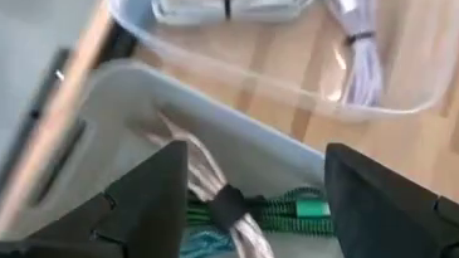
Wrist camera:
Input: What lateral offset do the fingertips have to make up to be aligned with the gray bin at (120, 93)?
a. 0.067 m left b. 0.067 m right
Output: a
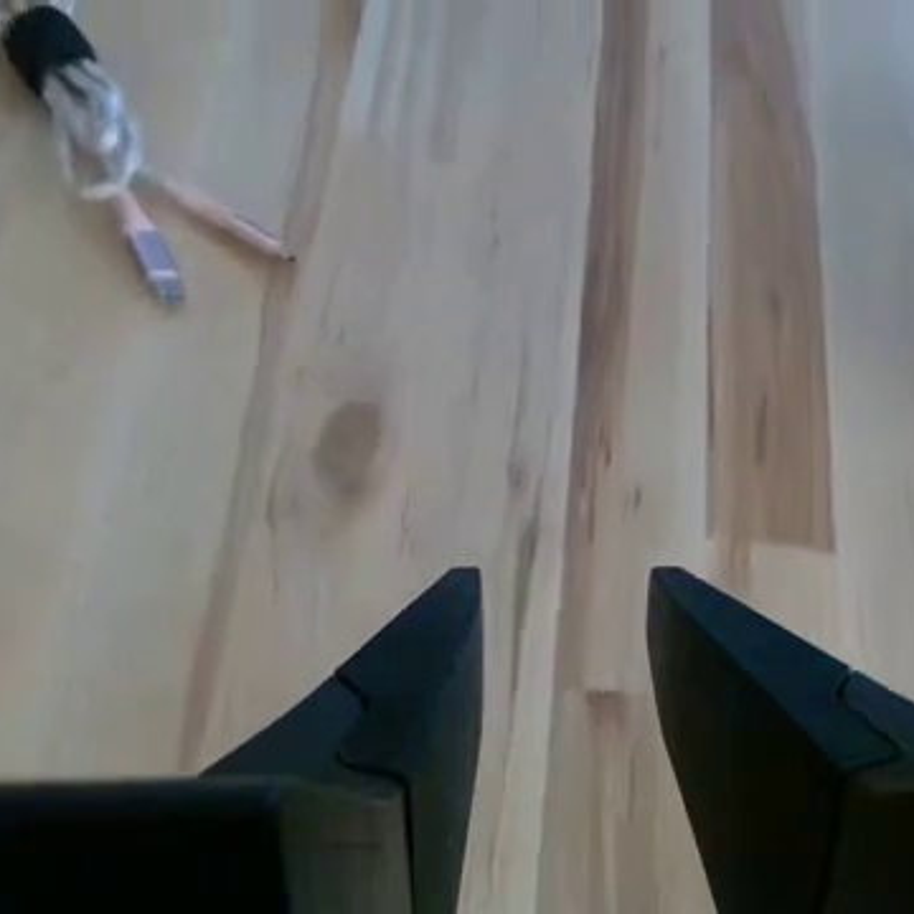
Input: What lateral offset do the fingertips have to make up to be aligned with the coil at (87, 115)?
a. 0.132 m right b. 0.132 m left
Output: b
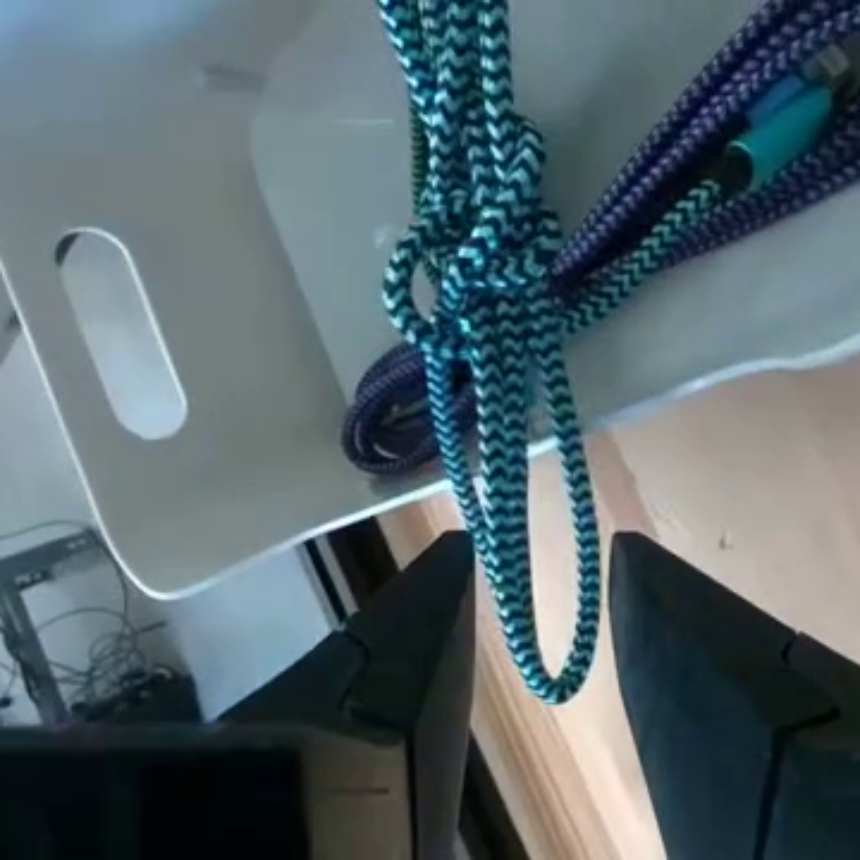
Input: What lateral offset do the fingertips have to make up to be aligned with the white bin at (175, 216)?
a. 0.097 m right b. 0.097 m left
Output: b
